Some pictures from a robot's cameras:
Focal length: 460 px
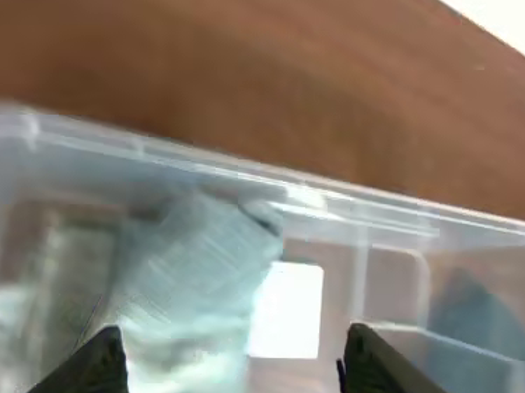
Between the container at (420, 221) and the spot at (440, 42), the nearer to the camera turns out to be the container at (420, 221).
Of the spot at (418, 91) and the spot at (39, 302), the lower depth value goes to the spot at (39, 302).
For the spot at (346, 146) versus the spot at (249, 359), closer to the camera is the spot at (249, 359).
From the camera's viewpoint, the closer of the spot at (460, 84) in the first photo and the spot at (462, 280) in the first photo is the spot at (462, 280) in the first photo.
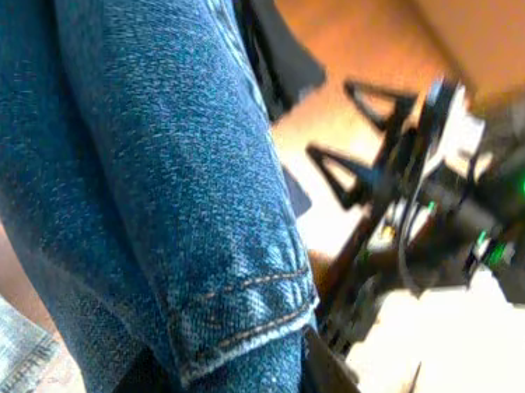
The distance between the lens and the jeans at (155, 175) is 8.0 centimetres.
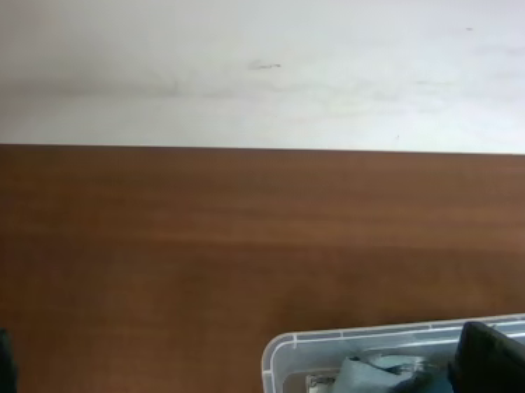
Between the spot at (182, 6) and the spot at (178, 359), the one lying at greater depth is the spot at (178, 359).
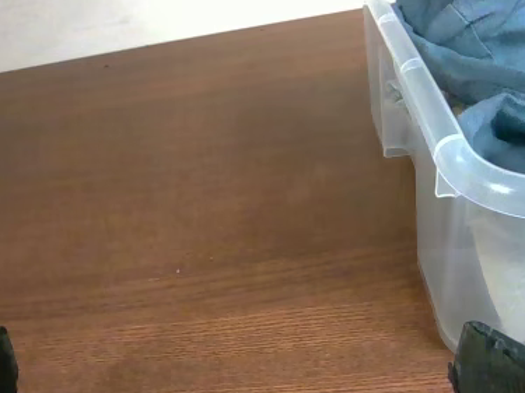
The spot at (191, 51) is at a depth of 56.4 centimetres.
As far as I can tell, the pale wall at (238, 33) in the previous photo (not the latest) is 48.5 centimetres from the camera.
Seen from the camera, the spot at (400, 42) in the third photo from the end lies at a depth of 84.3 centimetres.
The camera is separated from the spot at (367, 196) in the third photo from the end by 44.3 centimetres.
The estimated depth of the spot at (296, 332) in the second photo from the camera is 7.8 centimetres.
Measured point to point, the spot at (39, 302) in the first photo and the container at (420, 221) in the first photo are 25.7 centimetres apart.
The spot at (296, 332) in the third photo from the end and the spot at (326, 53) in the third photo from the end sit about 69.1 centimetres from each other.
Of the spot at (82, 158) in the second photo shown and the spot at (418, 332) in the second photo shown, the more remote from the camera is the spot at (418, 332) in the second photo shown.
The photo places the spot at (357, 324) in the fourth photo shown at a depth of 26.0 centimetres.
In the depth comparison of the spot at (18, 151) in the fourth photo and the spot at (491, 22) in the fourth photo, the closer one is the spot at (491, 22) in the fourth photo.
